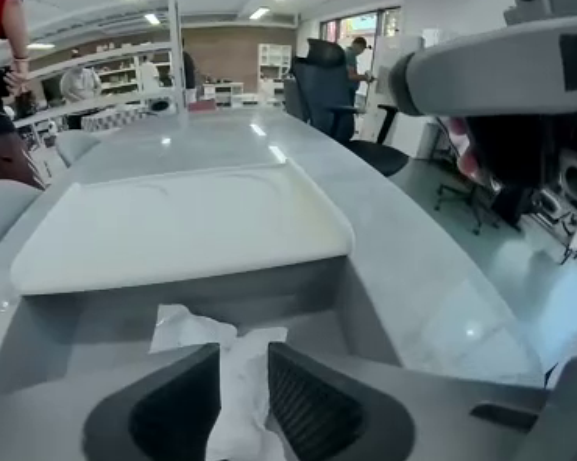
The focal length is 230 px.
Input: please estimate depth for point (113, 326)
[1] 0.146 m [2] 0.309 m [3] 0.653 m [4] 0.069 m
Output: 1
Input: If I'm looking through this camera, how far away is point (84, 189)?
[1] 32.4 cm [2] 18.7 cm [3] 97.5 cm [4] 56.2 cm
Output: 2
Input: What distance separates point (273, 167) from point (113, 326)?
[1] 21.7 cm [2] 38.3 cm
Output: 1
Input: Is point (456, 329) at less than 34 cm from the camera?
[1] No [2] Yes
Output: 2
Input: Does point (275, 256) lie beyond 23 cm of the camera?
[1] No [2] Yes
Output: 1
